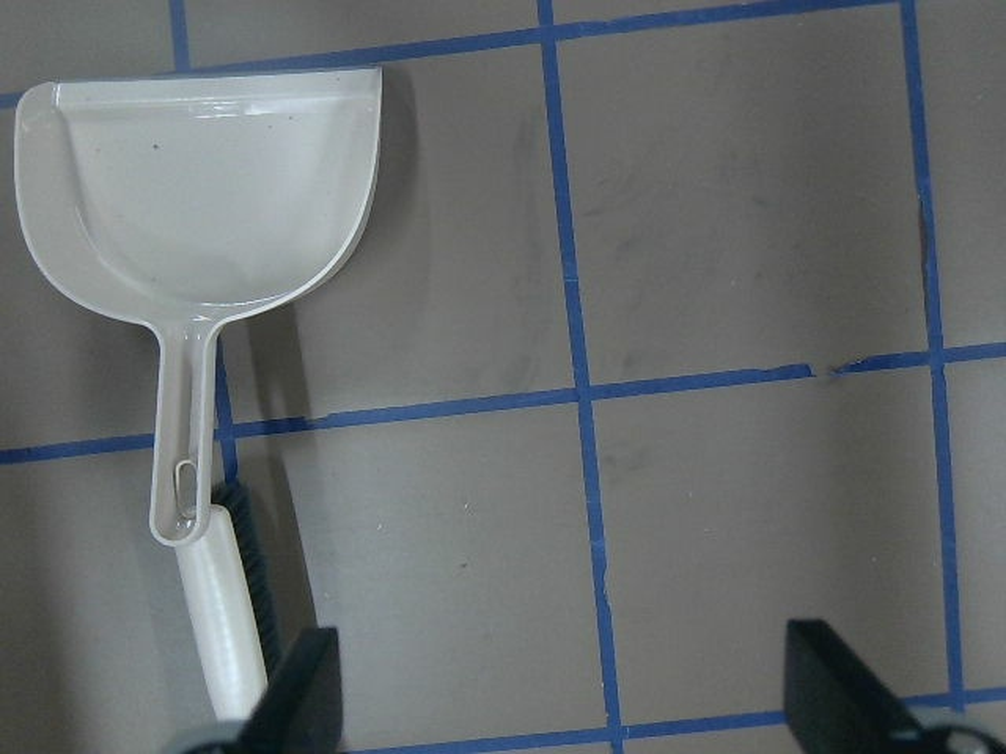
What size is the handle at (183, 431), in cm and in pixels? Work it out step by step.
Actual span ≈ 12.7 cm
Opposite edges: (179, 544), (187, 324)
Span in pixels = sqrt((187 - 179)^2 + (544 - 324)^2) = 220 px
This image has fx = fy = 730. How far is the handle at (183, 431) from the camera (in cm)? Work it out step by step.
Depth = focal length * actual span / span in pixels = 730 * 12.7 / 220 = 42.1 cm
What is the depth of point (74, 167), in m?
0.484
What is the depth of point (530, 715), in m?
0.509
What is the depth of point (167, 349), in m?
0.424
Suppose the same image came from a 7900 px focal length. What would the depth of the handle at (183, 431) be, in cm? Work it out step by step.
Depth = focal length * actual span / span in pixels = 7900 * 12.7 / 220 = 456.0 cm
